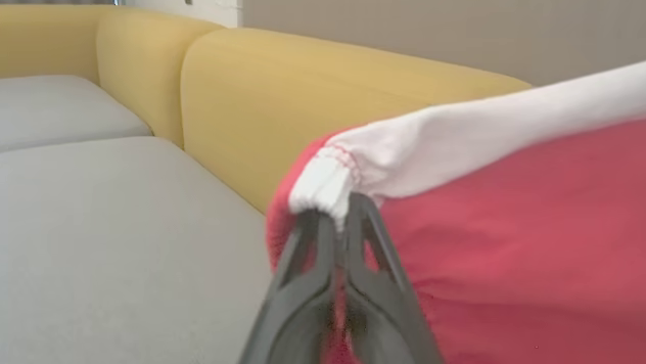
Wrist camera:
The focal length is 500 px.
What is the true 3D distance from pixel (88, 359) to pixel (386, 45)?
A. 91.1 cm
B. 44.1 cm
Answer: A
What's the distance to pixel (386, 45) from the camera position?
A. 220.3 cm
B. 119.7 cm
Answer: B
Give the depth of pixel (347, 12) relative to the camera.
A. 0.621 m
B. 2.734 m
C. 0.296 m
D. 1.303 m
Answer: D
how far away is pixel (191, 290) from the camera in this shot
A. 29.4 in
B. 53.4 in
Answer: A
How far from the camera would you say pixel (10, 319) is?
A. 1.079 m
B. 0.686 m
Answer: B
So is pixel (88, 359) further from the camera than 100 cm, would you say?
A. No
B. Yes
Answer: A
